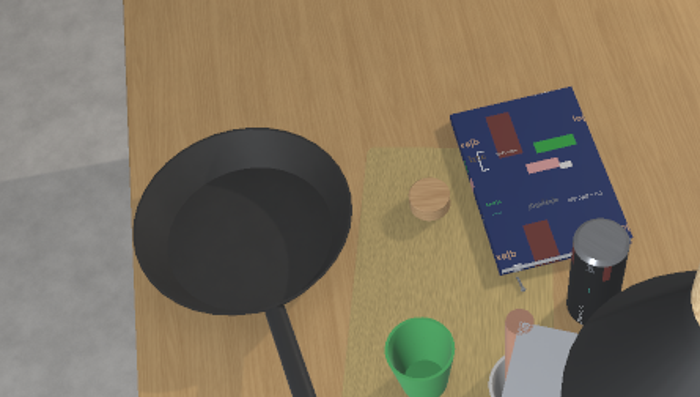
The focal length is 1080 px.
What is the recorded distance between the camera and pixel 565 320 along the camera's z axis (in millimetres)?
1105

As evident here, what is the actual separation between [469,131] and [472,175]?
62 millimetres

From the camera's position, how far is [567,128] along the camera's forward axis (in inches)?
48.10

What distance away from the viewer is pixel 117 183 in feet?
7.14

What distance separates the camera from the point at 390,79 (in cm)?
130.9

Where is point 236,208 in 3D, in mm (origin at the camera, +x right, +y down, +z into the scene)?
(-128, 12, 1228)

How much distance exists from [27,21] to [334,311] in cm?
157.1

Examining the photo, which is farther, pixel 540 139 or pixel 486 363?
pixel 540 139

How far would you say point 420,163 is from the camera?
1236 mm

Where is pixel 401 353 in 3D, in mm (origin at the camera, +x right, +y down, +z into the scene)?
(52, 155, 1069)

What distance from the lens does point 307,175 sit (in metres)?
1.23

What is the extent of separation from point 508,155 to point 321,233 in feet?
0.75

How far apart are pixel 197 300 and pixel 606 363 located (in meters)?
0.90

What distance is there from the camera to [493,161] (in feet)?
3.97

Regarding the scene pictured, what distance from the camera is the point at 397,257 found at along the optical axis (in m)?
1.17
